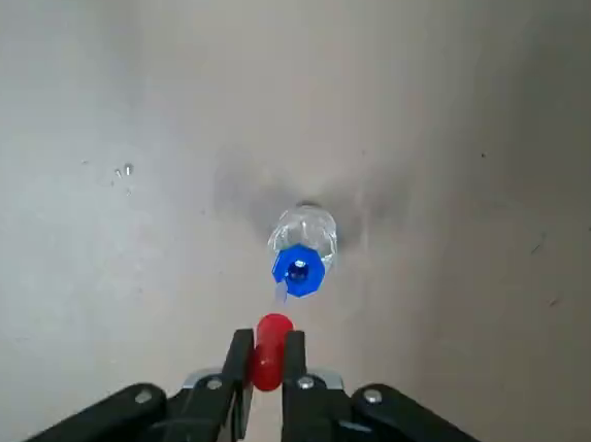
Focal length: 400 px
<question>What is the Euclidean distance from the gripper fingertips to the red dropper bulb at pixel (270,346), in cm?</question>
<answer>I'd put it at 1.3cm.</answer>
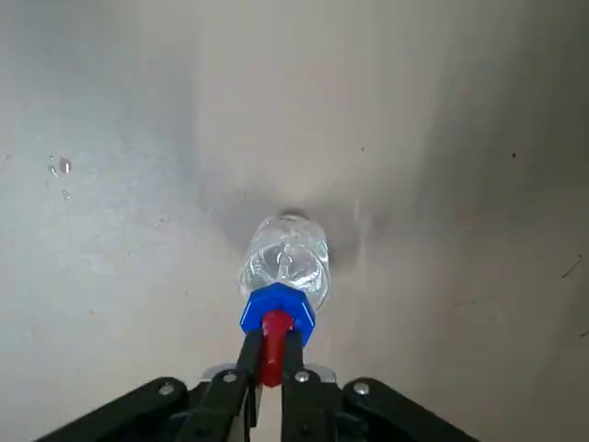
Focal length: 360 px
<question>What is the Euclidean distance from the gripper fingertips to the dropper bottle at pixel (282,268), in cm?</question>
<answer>I'd put it at 5.1cm.</answer>
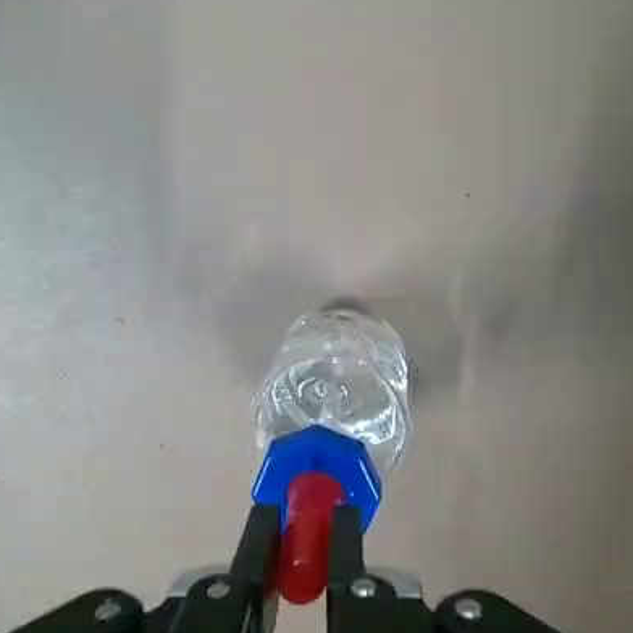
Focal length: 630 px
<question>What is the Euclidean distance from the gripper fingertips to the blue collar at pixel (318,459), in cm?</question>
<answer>I'd put it at 2.3cm.</answer>
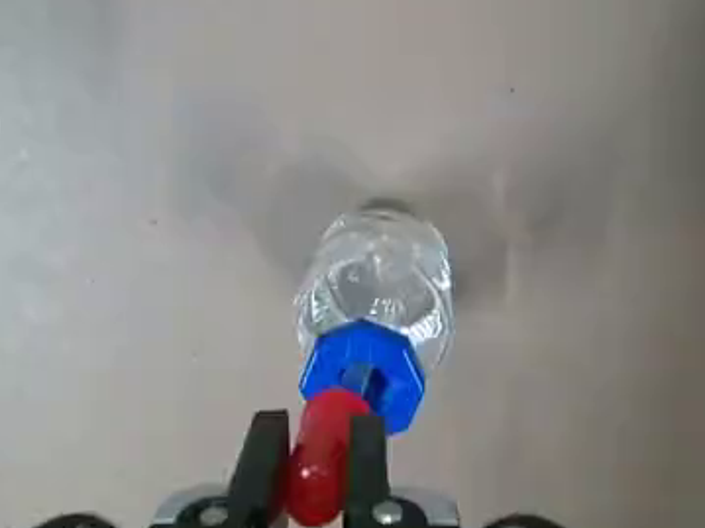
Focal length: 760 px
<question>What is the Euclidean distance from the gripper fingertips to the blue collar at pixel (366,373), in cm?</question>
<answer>I'd put it at 6.0cm.</answer>
